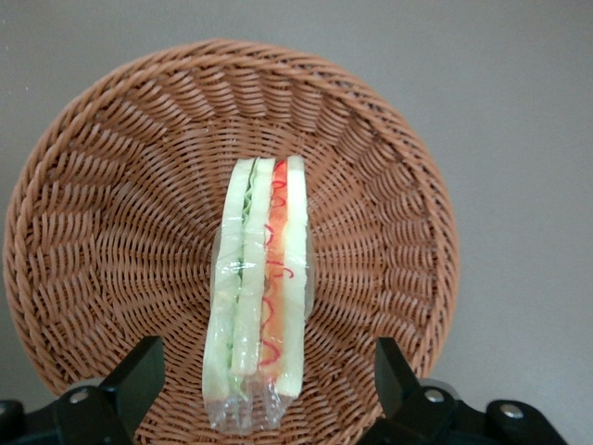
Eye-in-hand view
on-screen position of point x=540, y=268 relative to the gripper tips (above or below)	above
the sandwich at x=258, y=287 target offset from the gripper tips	0.8 cm left, 1.8 cm up and 2.4 cm forward
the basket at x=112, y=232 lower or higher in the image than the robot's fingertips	higher
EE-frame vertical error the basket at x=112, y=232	3.1 cm up
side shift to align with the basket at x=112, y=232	12.7 cm left
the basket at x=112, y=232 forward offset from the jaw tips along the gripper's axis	11.1 cm
